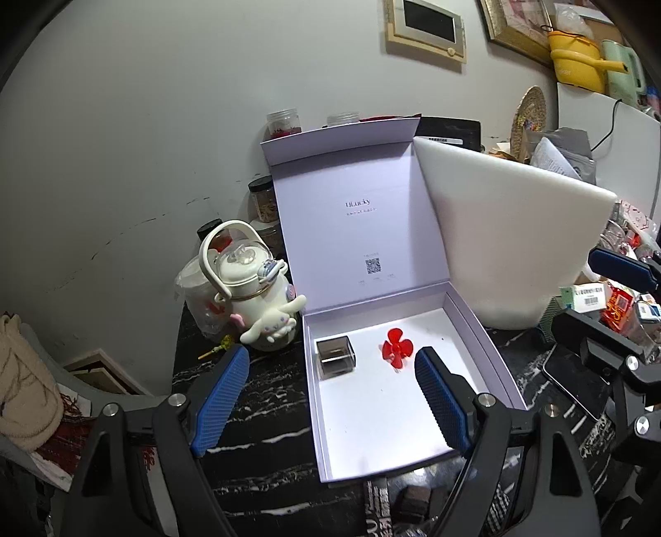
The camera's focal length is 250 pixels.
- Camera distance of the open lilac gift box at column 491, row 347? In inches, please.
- The open lilac gift box at column 491, row 347 is at a depth of 10.0 in.
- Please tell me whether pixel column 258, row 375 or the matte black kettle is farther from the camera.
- The camera can't see the matte black kettle from here.
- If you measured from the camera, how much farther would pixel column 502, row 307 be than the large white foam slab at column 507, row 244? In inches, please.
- Along the viewing axis, pixel column 502, row 307 lies beyond the large white foam slab at column 507, row 244 by 1.9 in.
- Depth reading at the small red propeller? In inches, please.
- The small red propeller sits 12.4 in from the camera.
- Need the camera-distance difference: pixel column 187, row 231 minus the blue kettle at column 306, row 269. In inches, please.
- I can't answer that: there isn't a blue kettle in the photo.
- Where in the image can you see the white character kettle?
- column 252, row 289
